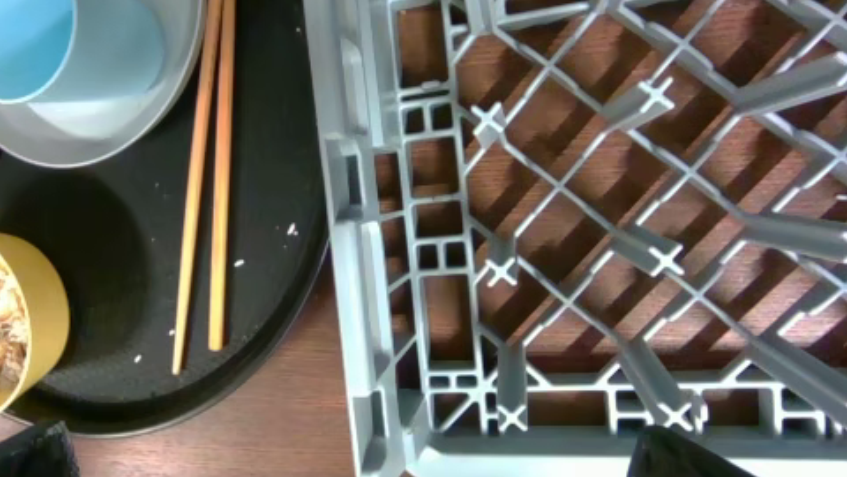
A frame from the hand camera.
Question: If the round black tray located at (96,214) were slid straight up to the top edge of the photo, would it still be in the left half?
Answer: Yes.

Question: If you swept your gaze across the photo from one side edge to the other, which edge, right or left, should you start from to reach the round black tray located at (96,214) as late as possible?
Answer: Right.

